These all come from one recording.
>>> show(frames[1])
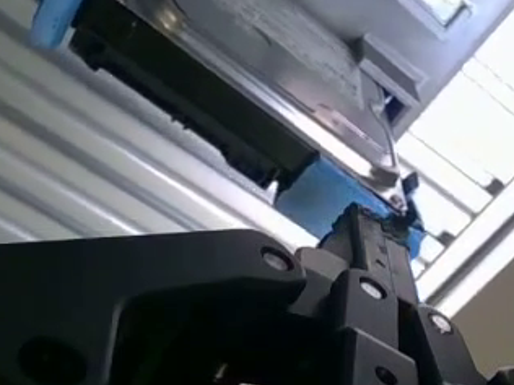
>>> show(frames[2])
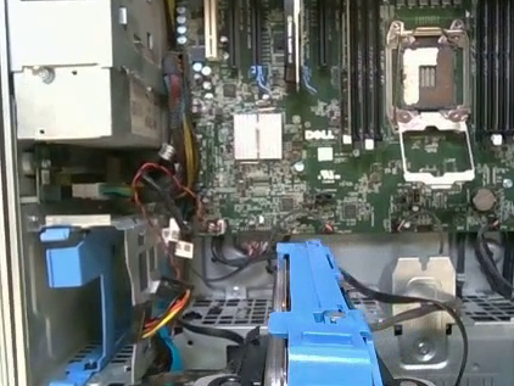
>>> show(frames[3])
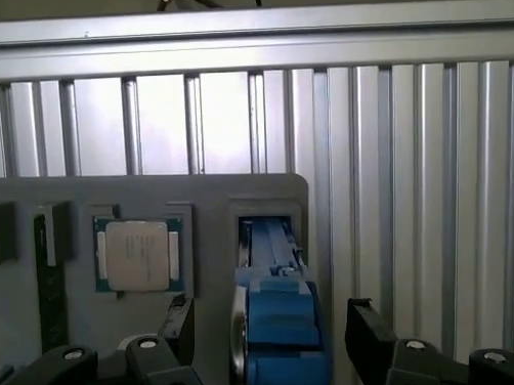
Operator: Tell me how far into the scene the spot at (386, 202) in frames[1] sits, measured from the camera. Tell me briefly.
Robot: Close to 17.7 centimetres.
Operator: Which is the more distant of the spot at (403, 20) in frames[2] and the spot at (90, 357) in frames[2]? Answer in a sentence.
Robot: The spot at (403, 20) in frames[2] is further.
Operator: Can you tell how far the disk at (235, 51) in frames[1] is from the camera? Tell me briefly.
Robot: Somewhere near 18.3 centimetres.
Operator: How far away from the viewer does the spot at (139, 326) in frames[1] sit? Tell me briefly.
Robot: Maybe 9.2 centimetres.
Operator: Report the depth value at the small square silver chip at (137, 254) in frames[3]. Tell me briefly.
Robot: Estimated at 23.5 centimetres.
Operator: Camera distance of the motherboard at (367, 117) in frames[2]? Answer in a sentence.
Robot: It's roughly 44.4 centimetres from the lens.
